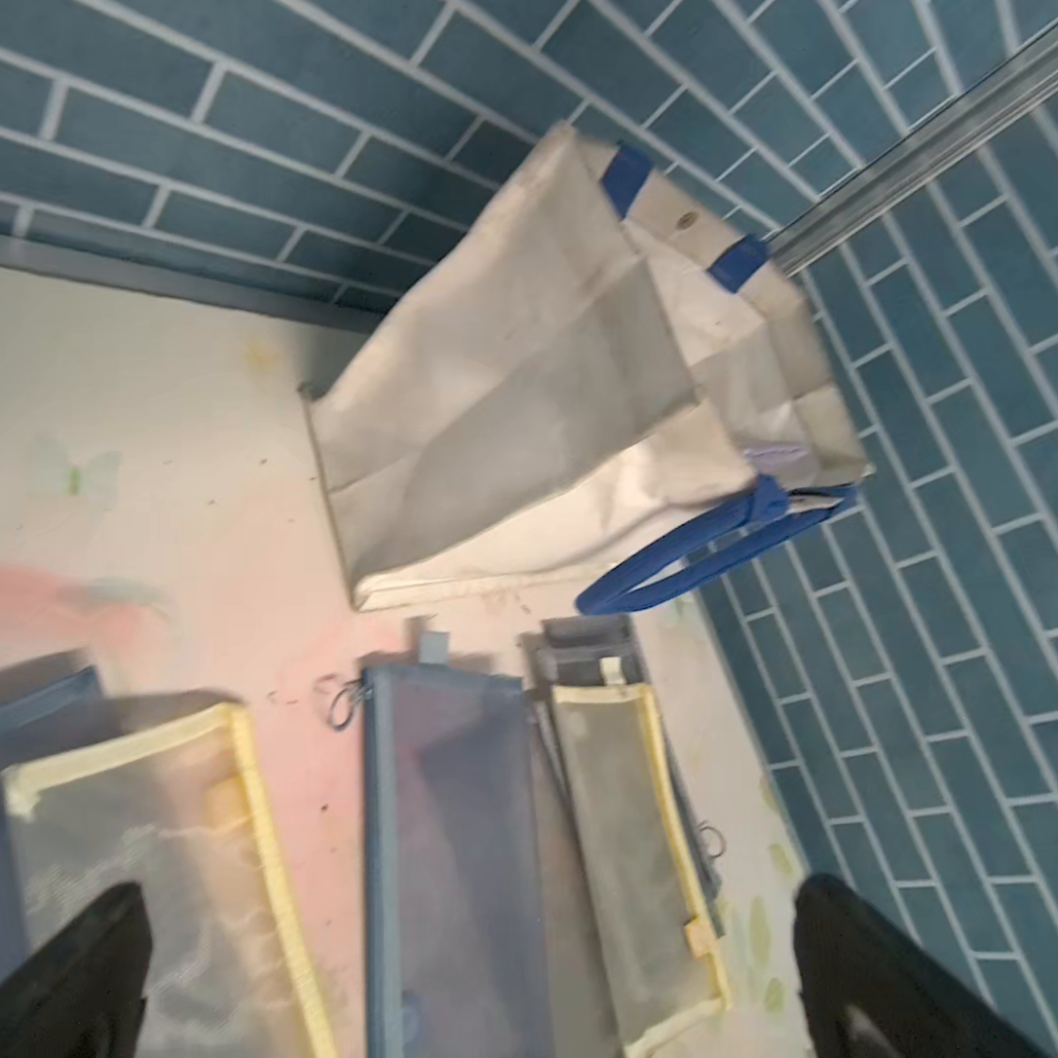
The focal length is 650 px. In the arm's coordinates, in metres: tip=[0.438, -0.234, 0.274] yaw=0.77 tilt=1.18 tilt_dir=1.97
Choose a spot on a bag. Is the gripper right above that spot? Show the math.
Bag: pixel (519, 417)
Going straight down, the gripper lands at: (39, 938)
Offset right in the picture ≈ 0.126 m
Offset up in the picture ≈ 0.222 m
Picture right, in the arm's axes = (cos(yaw), sin(yaw)) = (cos(0.77), sin(0.77)) = (0.718, 0.696)
Picture up, in the arm's axes = (-sin(yaw), cos(yaw)) = (-0.696, 0.718)
Move = offset right × picture right + offset up × picture up = 0.126 × (0.718, 0.696) + 0.222 × (-0.696, 0.718) = (-0.064, 0.247) m
New position = tip + move = (0.438, -0.234) + (-0.064, 0.247) = (0.374, 0.013) m
Length of the move = √((-0.064)² + 0.247²) = 0.255 m
Lined up (within 0.02 m)? 0.255 ≥ 0.02, so no
